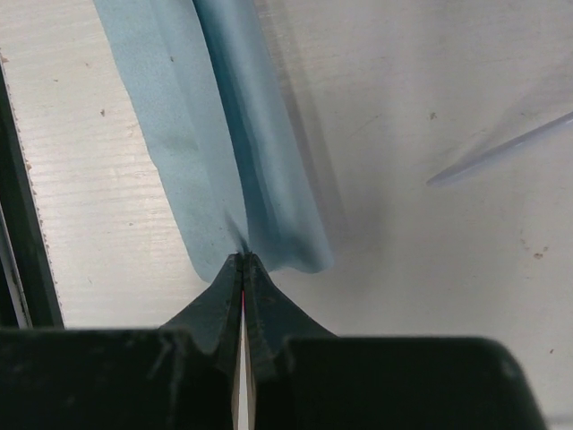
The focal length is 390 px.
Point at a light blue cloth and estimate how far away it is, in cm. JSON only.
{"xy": [189, 48], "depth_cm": 14.4}
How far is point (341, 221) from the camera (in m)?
0.160
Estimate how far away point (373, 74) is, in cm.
14.6
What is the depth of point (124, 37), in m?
0.152
